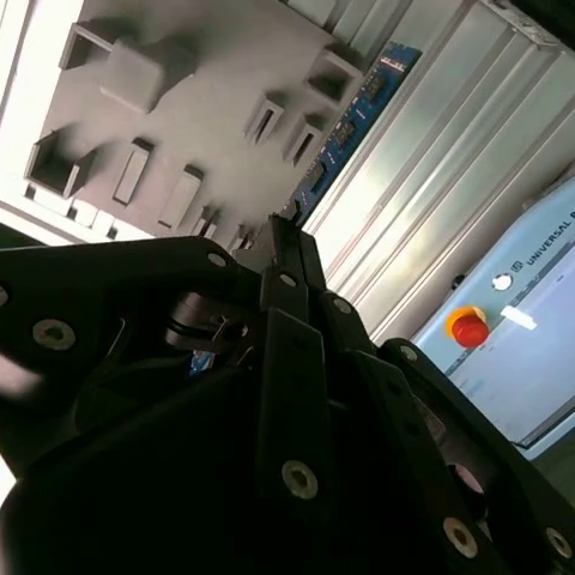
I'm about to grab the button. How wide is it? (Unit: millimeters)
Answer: Just about 28 millimetres.
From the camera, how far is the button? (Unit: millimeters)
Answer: I'd say 412 millimetres.
